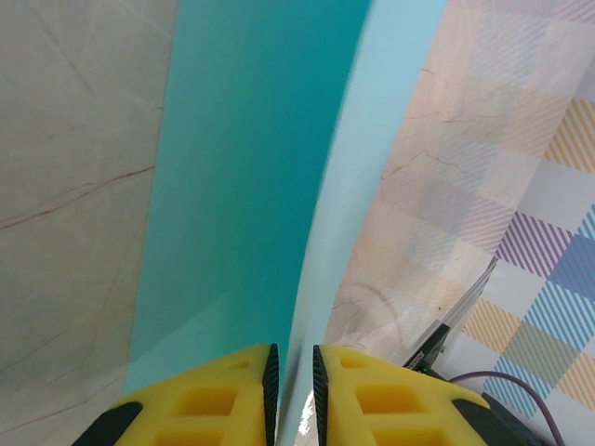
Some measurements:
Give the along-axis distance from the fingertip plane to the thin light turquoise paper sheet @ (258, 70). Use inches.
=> 0.7
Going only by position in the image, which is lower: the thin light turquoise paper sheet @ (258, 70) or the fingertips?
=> the fingertips
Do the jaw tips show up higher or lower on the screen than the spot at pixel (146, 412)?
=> higher
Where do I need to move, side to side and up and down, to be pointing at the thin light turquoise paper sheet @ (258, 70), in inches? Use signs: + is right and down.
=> -0.3, -2.7
